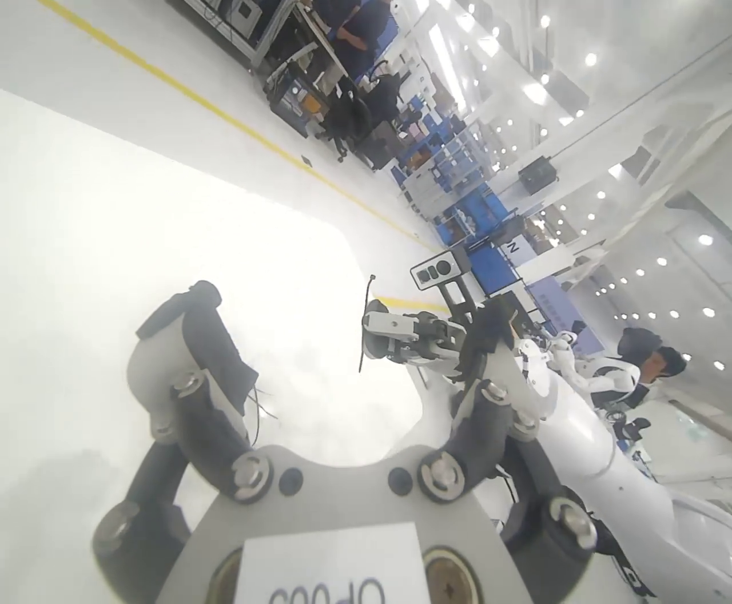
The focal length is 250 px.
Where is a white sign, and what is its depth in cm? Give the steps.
Position in the image: (367, 565)
Edges: (242, 563), (422, 563)
Size in pixels = 422 − 242 = 180 px
Real size ≈ 3.3 cm
Depth = focal length × real size / size in pixels = 250 × 3.3 / 180 = 4.6 cm
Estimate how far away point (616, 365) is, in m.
1.67
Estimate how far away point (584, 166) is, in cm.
485.4
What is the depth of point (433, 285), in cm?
32.8
